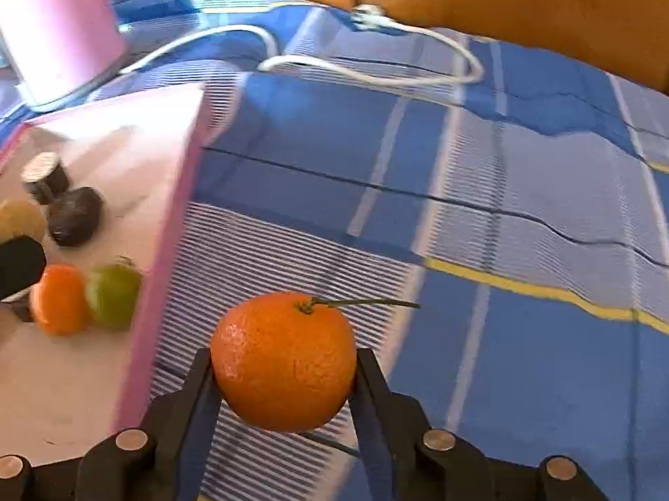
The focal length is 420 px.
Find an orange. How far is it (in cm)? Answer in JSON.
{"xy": [283, 359], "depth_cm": 9.6}
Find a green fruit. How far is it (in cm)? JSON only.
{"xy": [112, 294], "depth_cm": 19.1}
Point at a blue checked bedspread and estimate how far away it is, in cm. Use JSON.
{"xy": [567, 213], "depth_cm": 21.7}
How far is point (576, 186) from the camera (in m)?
0.228
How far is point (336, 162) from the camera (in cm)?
27.7
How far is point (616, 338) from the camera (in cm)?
16.0
